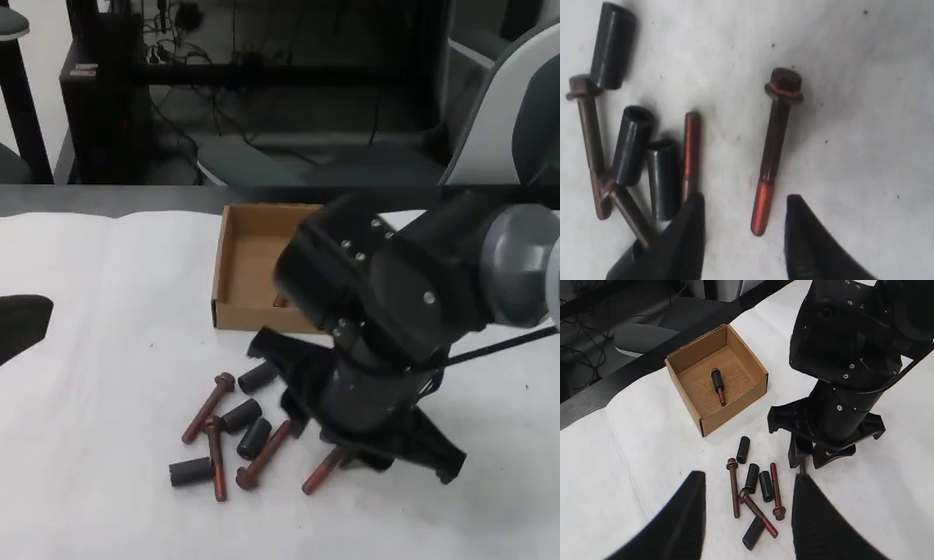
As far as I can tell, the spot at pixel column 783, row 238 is 0.156 metres from the camera.
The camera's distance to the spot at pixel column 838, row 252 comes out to 0.084 metres.
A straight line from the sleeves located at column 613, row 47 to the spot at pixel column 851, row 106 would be 0.116 metres long.
